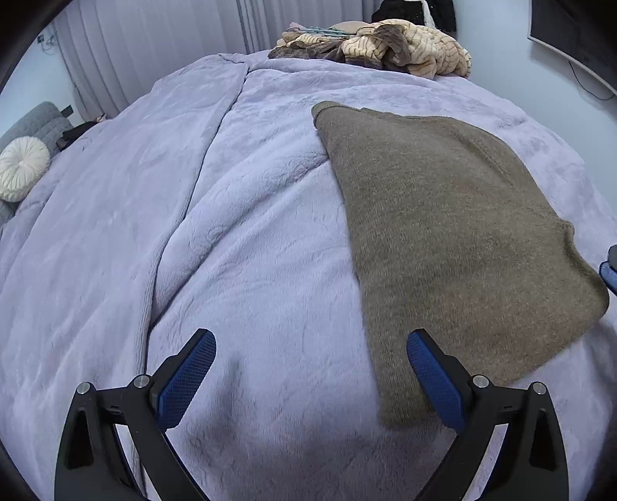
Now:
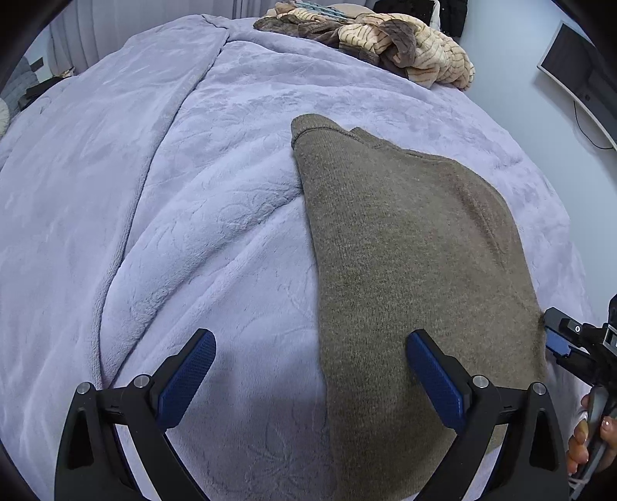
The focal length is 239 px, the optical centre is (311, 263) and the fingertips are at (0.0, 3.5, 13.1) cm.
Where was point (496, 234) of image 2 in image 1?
[497, 160]
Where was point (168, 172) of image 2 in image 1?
[219, 161]
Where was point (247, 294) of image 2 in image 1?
[288, 224]
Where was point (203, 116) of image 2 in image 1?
[242, 122]
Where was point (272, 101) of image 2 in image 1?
[295, 105]
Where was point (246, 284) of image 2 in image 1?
[288, 216]
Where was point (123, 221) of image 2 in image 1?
[184, 195]
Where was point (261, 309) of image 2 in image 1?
[301, 233]
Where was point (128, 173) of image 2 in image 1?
[185, 167]
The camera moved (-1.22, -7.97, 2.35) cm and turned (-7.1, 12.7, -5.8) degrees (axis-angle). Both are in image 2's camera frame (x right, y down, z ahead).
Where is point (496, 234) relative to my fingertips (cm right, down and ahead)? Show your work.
Same point in image 1: (497, 160)
Lens distortion: too large to triangulate
Depth ≈ 16.6 cm
Right of the camera ≈ 16.7 cm
Down from the camera ≈ -2.7 cm
From the fingertips = (right, down, depth) - fingertips = (16.7, -2.7, 16.6) - (0.0, 3.5, 13.1) = (16.7, -6.2, 3.5) cm
Between the fingers? no
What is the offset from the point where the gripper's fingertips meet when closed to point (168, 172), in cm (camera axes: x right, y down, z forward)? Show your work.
Same point in image 1: (219, 161)
Lens distortion: large, but it mostly cancels out here
Corrected for the turn = (219, 161) rotated by (7.1, -12.7, 5.8) degrees = (157, 94)
Disparity in y = 94 - 172 = -78 px
Pixels from centre = 94 - 263 = -169 px
Depth = (focal length × move down - pixels from centre × move ahead) / disparity = (239 × (-7.97) - (-169) × 2.35) / (-78) = (-1904.83 - (-397.15)) / (-78) = -1507.68 / (-78) = 19.3 cm
Right of the camera ≈ -14.2 cm
Down from the camera ≈ -9.0 cm
From the fingertips = (right, down, depth) - fingertips = (-14.2, -9.0, 19.3) - (0.0, 3.5, 13.1) = (-14.2, -12.5, 6.2) cm
Between the fingers? no
